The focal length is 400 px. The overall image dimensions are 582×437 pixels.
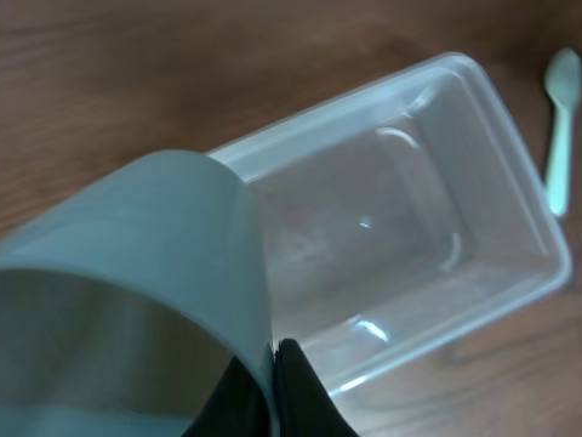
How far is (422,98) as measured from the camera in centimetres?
35.6

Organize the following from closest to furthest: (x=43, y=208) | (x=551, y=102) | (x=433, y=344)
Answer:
1. (x=43, y=208)
2. (x=433, y=344)
3. (x=551, y=102)

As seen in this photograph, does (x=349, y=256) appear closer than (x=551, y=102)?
Yes

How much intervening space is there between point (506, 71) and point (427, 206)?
0.161 meters

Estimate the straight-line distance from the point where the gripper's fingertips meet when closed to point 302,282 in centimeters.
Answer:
27.8

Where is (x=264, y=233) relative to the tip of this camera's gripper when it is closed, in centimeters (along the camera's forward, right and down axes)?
(27.5, -1.7, -2.0)

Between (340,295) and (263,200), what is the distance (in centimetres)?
11.4

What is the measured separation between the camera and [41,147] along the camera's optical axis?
1.152 ft

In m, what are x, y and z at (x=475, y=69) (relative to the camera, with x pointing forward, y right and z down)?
(0.297, 0.134, -0.109)

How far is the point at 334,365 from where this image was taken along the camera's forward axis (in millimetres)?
370

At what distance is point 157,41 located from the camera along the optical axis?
36.9 centimetres

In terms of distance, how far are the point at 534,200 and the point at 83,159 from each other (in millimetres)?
376

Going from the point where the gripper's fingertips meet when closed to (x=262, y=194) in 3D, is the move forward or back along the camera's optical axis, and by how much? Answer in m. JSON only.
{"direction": "forward", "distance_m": 0.277}

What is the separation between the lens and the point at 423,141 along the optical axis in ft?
1.289

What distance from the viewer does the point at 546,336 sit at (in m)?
0.395

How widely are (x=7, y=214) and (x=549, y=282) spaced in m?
0.452

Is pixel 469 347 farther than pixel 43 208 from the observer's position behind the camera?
Yes

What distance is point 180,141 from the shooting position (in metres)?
0.366

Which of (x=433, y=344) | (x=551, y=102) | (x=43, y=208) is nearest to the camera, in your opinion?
(x=43, y=208)

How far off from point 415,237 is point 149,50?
31.1cm

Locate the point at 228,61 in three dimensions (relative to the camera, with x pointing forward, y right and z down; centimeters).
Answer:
(37.6, -6.1, -15.2)

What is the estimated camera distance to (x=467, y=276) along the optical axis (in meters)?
0.390

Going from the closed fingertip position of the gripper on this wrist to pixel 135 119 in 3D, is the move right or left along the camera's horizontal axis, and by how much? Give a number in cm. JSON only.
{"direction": "left", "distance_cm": 14.0}

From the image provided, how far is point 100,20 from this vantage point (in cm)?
36.4

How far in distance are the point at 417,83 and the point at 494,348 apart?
0.850ft

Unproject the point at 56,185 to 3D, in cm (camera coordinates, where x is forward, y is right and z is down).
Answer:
(35.1, -22.0, -3.1)

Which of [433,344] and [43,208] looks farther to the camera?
[433,344]
